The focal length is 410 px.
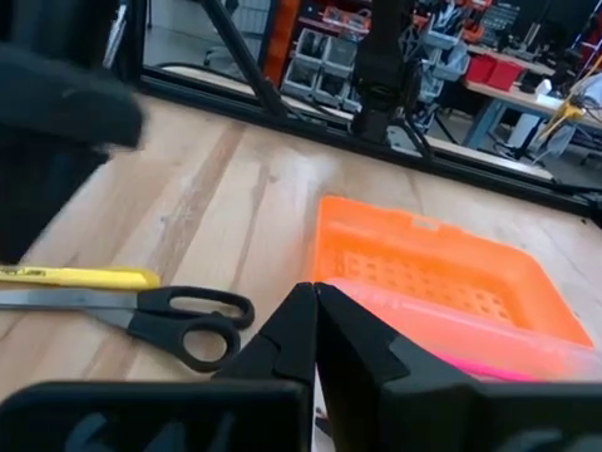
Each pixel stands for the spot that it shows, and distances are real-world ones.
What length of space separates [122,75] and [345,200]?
373 mm

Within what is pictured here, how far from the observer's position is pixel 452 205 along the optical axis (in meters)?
0.531

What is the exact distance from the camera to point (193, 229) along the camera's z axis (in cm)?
34.2

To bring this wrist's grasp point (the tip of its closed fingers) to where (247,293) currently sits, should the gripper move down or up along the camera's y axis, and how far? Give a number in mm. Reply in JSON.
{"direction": "down", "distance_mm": 30}

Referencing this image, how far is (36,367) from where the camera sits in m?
0.205

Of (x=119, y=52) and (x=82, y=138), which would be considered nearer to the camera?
(x=82, y=138)

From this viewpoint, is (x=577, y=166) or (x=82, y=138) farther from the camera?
(x=577, y=166)

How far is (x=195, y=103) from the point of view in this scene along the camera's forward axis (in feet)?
1.836

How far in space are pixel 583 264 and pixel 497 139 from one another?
3533mm

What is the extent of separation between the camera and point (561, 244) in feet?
1.726

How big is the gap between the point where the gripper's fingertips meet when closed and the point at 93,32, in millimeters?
155

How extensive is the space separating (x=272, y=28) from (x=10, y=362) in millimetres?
2271

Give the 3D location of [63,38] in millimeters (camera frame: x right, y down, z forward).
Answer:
(-99, -78, 162)

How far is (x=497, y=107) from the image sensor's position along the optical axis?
2.322m

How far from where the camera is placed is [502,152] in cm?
343.3

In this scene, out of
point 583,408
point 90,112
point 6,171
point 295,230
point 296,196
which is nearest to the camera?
point 583,408

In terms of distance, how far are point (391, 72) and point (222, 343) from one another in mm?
426

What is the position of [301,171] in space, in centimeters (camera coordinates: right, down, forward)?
(0.0, -6.5, 49.0)

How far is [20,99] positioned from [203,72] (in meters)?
0.584

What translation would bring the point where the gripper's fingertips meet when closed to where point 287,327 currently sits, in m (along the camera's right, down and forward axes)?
(-0.006, 0.000, -0.032)

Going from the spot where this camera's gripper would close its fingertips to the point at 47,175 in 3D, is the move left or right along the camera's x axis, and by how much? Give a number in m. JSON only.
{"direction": "left", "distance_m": 0.115}

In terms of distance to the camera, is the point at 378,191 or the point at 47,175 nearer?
the point at 47,175

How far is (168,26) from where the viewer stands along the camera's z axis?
3358 millimetres

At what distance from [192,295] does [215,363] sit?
2.17 inches

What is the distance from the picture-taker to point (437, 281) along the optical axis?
37.1 cm

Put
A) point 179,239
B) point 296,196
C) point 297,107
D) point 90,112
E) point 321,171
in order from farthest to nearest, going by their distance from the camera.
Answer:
point 297,107 → point 321,171 → point 296,196 → point 179,239 → point 90,112

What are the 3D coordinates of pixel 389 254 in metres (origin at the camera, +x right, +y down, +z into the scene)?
(0.081, 0.026, 0.386)
